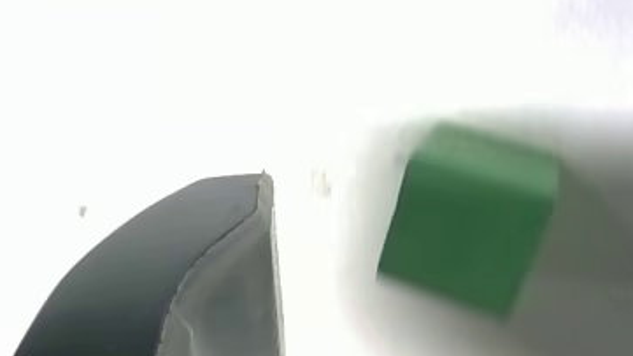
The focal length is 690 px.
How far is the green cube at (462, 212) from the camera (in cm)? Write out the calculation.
Real span ≈ 4.0 cm
Opposite edges: (401, 189), (539, 241)
Span in the image = √((539 - 401)² + (241 - 189)²) = 147 px
Distance = focal length · real span / span in the image = 690 · 4.0 / 147 = 18.8 cm
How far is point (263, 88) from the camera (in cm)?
24.1
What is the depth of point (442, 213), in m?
0.196
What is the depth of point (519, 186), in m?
0.187
